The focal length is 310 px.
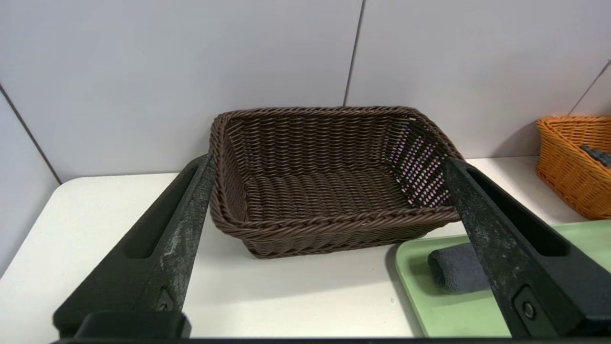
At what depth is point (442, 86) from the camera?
43.9 cm

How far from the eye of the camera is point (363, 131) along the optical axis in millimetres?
447

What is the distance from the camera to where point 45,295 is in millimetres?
311

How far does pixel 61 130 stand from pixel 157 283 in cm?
42.3

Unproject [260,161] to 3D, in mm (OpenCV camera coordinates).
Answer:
(-64, -18, 441)

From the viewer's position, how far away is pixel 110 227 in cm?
37.9

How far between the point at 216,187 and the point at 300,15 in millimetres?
212

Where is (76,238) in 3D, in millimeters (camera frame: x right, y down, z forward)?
(-273, 77, 363)

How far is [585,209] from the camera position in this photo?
1.497ft

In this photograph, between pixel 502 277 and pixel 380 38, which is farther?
pixel 380 38

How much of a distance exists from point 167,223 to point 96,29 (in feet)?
1.104

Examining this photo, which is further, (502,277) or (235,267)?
(235,267)

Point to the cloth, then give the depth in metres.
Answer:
(456,267), 0.321 metres

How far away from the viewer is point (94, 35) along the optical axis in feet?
1.052

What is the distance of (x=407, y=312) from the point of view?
329mm

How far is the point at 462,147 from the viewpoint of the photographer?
1.731 feet

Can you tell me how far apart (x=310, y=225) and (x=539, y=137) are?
0.502m
